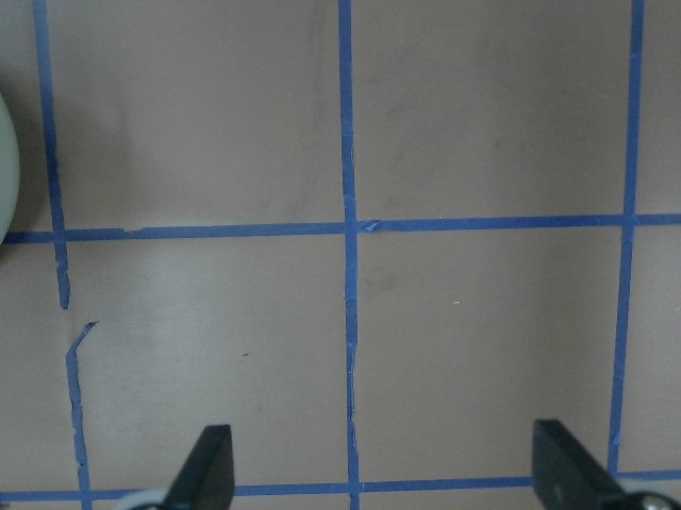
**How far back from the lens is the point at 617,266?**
approx. 0.426 m

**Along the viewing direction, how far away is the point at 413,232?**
approx. 0.418 m

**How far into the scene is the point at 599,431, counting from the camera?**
approx. 0.449 m

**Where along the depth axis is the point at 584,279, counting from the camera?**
approx. 0.427 m

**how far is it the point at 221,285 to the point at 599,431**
approx. 0.365 m

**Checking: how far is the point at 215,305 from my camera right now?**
approx. 0.425 m

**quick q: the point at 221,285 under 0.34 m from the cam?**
no

